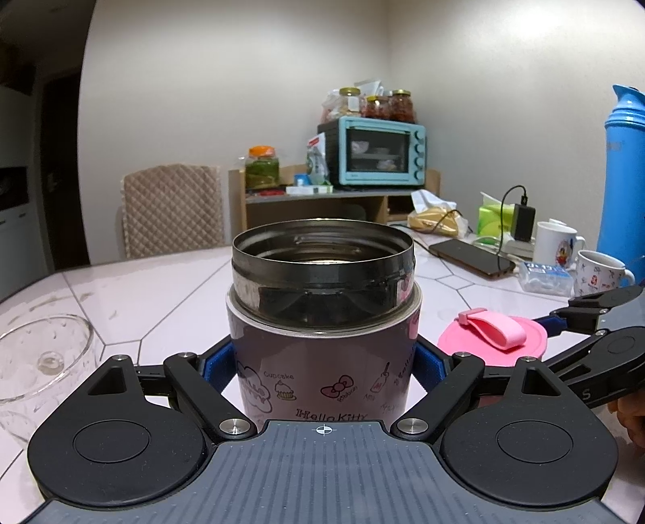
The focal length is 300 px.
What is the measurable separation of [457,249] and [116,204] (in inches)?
52.36

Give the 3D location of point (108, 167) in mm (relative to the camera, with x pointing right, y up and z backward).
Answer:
(-960, 443, -1034)

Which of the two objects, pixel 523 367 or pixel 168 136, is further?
pixel 168 136

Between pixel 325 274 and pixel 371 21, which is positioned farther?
pixel 371 21

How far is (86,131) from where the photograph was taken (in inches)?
36.76

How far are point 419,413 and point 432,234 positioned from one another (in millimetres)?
682

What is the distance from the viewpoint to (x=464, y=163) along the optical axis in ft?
3.650

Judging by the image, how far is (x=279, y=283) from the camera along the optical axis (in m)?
0.091

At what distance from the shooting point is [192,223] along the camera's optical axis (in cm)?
112.5

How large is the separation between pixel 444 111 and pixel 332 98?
1.645 ft

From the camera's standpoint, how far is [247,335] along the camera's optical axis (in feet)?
0.325

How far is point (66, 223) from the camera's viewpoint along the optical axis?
39.65 inches

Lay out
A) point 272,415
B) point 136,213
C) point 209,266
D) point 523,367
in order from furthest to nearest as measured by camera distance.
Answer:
point 136,213
point 209,266
point 272,415
point 523,367

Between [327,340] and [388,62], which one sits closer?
[327,340]

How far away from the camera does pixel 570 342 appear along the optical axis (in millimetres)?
242

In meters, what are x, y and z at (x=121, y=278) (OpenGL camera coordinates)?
(-0.346, -0.019, -0.429)

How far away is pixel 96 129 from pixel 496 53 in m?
1.700

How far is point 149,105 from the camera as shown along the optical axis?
3.373 feet

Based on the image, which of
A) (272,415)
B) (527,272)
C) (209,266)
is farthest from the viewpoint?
(209,266)

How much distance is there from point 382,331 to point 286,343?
3.1 centimetres

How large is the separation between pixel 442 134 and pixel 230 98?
3.153ft

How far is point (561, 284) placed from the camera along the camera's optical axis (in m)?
0.342

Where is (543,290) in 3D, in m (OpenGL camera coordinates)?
(0.317, -0.035, -0.357)
